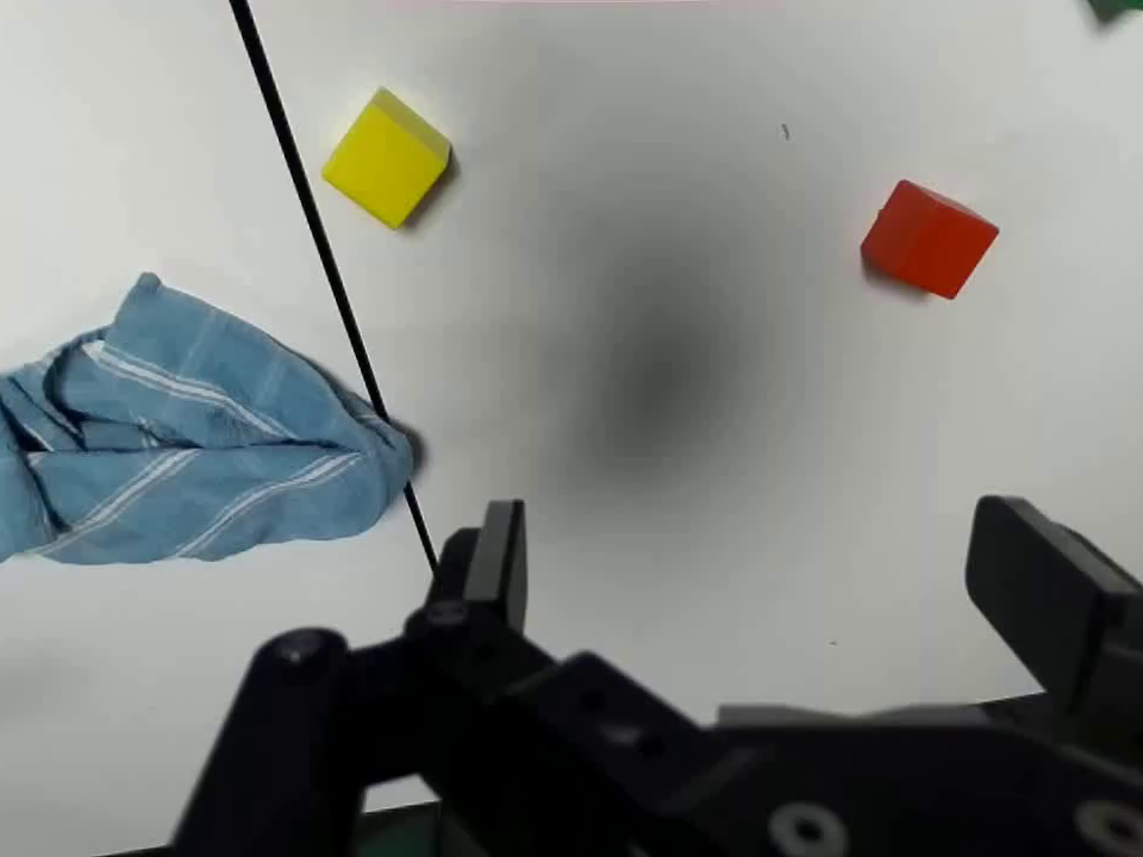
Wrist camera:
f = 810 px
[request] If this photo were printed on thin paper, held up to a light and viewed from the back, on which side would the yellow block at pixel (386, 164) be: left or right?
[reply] Right.
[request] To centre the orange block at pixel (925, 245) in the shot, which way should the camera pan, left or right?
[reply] Right.
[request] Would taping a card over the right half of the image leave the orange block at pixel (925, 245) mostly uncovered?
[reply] No.
